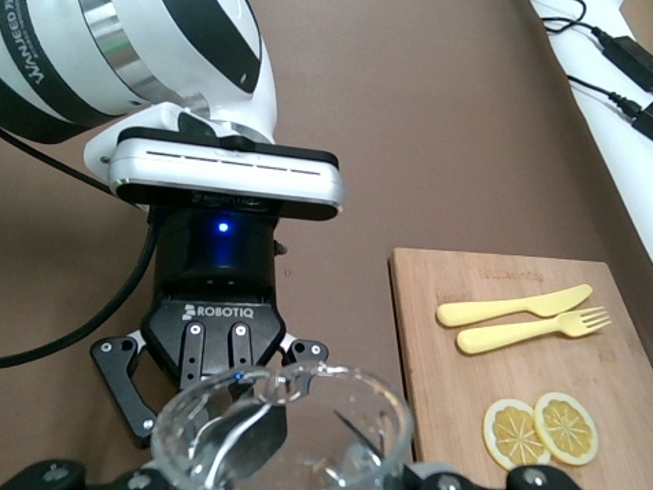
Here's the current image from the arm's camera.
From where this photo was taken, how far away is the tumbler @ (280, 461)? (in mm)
139 mm
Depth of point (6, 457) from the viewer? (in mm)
365 mm
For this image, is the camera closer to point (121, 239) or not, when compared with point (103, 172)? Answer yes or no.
No
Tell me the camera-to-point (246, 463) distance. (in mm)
137 mm
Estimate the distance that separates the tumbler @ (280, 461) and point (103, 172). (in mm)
215 mm
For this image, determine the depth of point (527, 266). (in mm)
525 mm
